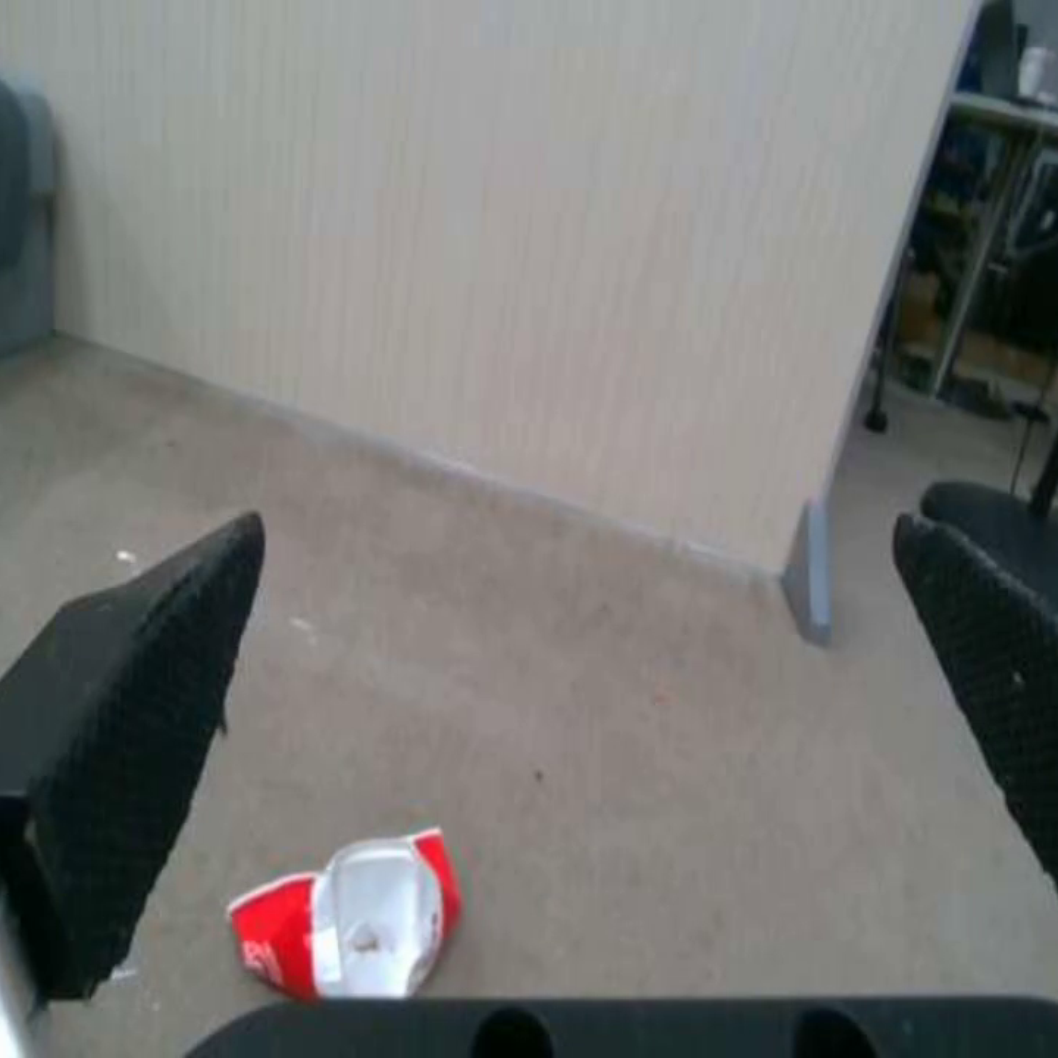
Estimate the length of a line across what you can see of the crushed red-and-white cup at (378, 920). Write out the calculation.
Real size ~ 15.8 cm
Opposite edges: (242, 961), (460, 896)
Size in the image = sqrt((460 - 242)**2 + (961 - 896)**2) = 227 px
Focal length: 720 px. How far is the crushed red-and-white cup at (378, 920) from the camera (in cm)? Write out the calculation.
Distance = focal length * real size / size in the image = 720 * 15.8 / 227 = 50.1 cm
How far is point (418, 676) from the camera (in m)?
0.757
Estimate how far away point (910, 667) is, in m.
1.033
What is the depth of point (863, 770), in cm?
81.1
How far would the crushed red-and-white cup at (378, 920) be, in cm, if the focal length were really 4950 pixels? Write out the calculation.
Distance = focal length * real size / size in the image = 4950 * 15.8 / 227 = 344.5 cm
